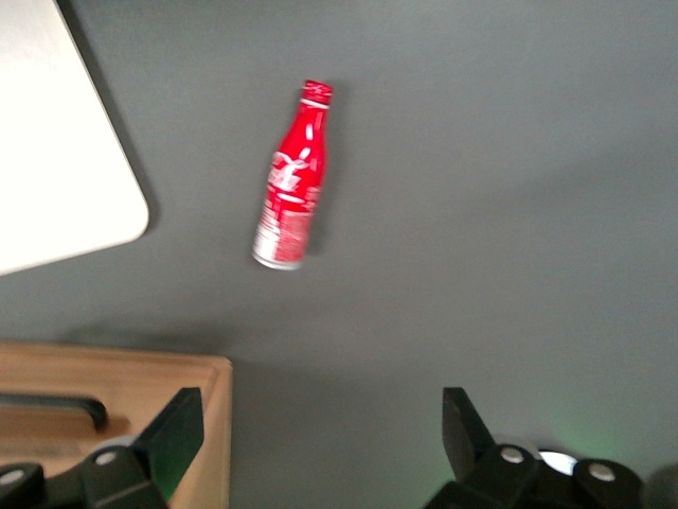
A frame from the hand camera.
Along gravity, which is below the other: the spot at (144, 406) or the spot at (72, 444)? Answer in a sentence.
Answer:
Of the spot at (144, 406) and the spot at (72, 444), the spot at (144, 406) is lower.
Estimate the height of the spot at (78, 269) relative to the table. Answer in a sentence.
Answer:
Measured up from the table, the spot at (78, 269) is at 0.0 inches.
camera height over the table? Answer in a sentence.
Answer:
The lens's height over the table is 17.4 inches.
